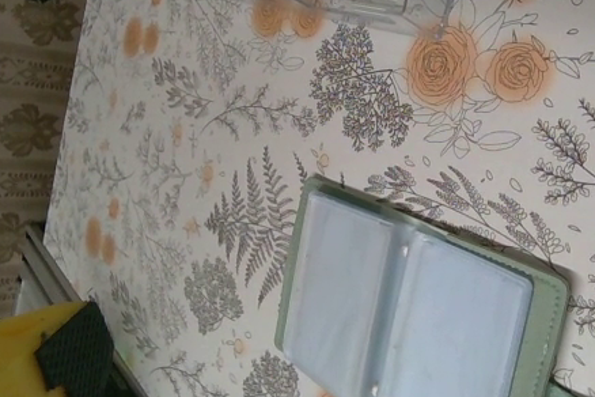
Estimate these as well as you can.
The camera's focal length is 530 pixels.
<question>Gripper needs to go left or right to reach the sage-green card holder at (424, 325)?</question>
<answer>right</answer>
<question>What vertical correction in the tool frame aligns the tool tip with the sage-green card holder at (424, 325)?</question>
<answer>down: 11.4cm</answer>
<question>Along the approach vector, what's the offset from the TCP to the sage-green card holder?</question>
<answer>around 10.9cm</answer>
